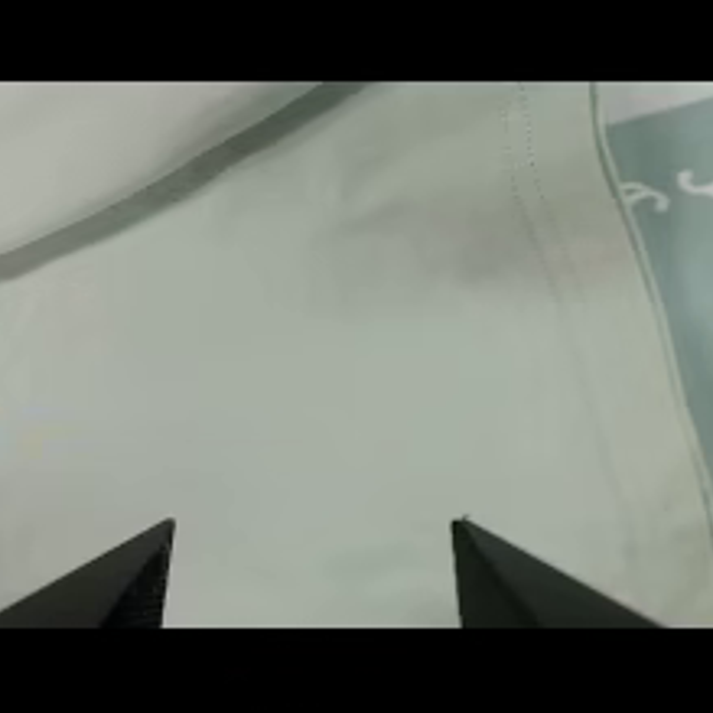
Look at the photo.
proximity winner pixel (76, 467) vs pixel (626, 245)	pixel (626, 245)
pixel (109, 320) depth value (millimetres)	306
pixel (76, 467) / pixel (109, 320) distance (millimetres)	84
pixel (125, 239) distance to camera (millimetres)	289
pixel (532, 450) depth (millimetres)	237
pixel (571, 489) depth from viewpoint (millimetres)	235
